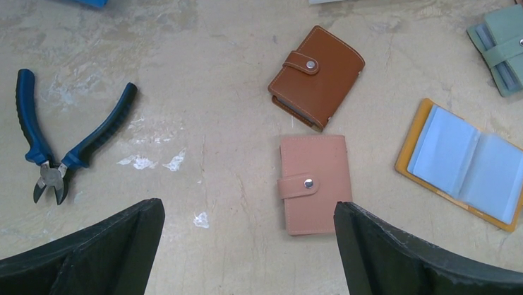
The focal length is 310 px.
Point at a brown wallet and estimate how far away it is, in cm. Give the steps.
Position in the image: (310, 86)
Edges: (291, 114), (340, 40)
Apparent span = √((340 − 291)² + (114 − 40)²) = 89 px
Physical span ≈ 10.7 cm
Distance = focal length × physical span / apparent span = 310 × 10.7 / 89 = 37.3 cm
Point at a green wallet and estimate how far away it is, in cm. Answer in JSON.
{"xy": [505, 39], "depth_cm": 37.7}
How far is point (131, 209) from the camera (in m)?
0.12
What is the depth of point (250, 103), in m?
0.36
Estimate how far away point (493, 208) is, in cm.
35.2
